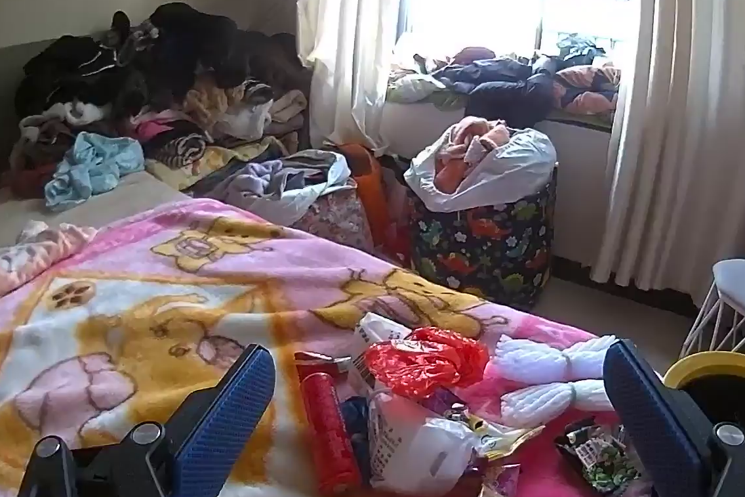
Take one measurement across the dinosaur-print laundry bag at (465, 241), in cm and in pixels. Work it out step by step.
Actual size ≈ 50.4 cm
Endpoints: (411, 244), (552, 238)
Apparent size = √((552 - 411)² + (244 - 238)²) = 141 px
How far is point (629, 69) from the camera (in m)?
1.151
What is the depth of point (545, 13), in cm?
198.1
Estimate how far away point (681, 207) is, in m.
1.228
